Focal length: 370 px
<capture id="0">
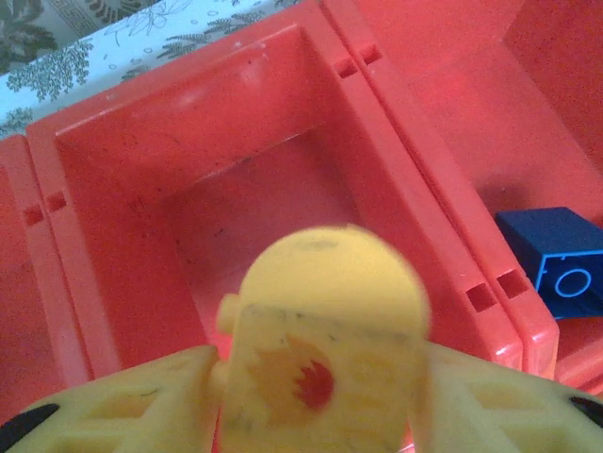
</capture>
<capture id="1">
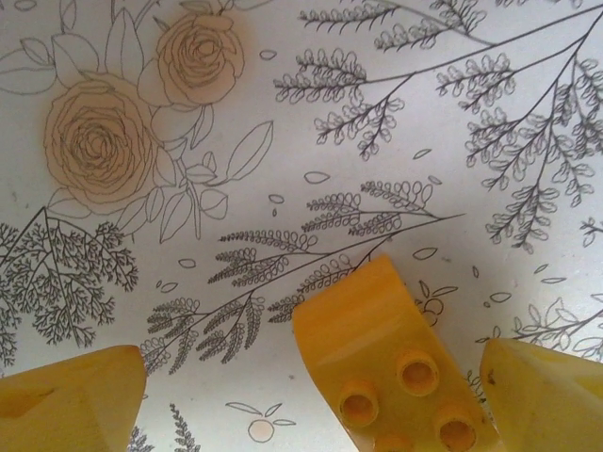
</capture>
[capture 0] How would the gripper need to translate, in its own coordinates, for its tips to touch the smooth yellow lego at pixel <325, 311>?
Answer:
0.1 in to the right; 0.9 in up; 0.3 in back
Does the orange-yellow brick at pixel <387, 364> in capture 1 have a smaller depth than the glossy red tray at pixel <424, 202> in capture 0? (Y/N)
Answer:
Y
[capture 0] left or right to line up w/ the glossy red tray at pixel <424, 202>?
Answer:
Right
